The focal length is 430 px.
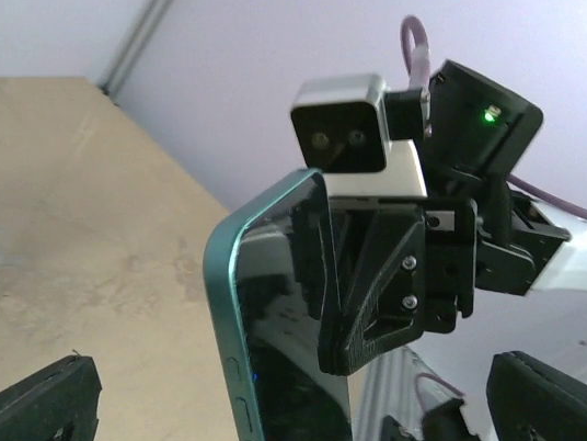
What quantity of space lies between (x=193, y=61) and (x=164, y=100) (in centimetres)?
9.3

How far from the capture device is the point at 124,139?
704mm

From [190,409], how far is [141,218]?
0.274 metres

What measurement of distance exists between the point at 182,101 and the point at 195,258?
34.1 centimetres

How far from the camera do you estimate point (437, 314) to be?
0.217 metres

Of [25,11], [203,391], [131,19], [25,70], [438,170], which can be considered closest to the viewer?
[438,170]

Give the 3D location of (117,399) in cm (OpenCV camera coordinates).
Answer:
(-16.4, 16.7, 39.1)

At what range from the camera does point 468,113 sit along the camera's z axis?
0.249m

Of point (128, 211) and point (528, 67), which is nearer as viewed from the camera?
point (128, 211)

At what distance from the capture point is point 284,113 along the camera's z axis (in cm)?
76.0

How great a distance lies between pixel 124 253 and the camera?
526 mm

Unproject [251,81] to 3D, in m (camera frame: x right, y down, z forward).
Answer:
(-0.075, -0.245, 0.757)

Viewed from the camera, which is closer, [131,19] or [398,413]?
[398,413]

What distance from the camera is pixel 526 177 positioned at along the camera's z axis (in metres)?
0.692

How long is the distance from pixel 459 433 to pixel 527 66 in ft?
1.722

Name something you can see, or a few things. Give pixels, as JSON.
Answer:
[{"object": "phone", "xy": [274, 357]}]

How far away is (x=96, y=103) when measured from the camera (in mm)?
720

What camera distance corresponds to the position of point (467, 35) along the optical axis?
2.139 feet
